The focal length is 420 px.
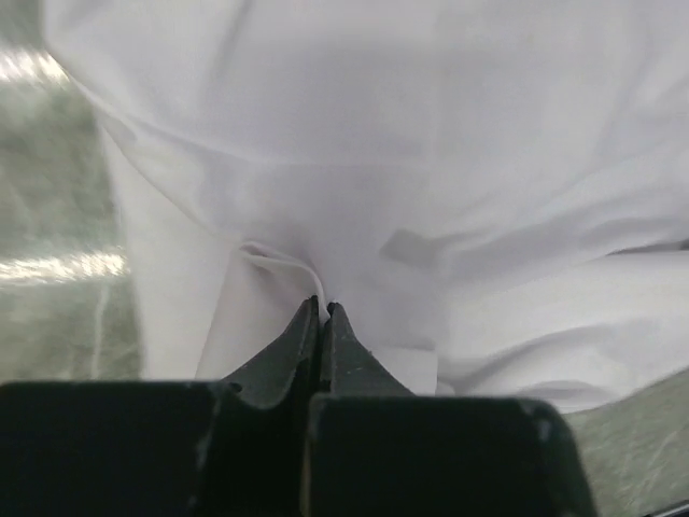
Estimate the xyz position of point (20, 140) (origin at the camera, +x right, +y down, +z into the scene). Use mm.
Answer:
(-127, -48, 165)

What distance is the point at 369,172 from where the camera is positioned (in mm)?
213

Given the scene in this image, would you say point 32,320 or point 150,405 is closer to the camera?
point 150,405

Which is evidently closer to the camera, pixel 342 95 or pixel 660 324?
pixel 342 95

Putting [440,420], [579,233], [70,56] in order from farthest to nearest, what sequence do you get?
[579,233] → [70,56] → [440,420]

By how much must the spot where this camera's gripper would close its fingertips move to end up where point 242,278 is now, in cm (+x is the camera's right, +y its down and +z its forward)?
(-4.2, -0.9, 5.4)

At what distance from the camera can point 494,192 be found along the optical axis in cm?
23.8

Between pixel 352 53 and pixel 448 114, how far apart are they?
0.192ft

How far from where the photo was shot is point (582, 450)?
0.372 meters

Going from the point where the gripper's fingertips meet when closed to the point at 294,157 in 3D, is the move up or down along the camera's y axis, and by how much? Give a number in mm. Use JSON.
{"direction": "up", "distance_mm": 66}

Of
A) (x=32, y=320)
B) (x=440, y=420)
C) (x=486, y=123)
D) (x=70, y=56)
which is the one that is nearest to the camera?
(x=440, y=420)

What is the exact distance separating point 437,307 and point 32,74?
223mm

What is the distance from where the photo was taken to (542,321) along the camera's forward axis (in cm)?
28.5

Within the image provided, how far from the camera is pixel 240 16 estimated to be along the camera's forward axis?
0.559ft

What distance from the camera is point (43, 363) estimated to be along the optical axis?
19.9 centimetres

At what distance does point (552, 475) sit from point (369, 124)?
0.193 metres

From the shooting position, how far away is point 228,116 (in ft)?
0.597

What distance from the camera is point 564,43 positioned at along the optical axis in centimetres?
22.0

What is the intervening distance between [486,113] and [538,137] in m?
0.038

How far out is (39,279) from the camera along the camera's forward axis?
0.185 m

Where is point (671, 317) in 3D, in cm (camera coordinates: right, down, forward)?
(25.6, 4.4, 32.5)

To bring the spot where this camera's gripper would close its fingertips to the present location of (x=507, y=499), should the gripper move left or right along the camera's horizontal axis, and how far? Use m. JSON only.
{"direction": "right", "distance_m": 0.017}

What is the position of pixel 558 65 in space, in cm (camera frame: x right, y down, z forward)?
(11.5, -10.5, 22.4)

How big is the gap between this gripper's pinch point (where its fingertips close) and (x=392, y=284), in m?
0.096

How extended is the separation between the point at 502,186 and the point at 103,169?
0.201 meters

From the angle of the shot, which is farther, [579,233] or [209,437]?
[579,233]

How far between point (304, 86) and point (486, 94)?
0.315 ft
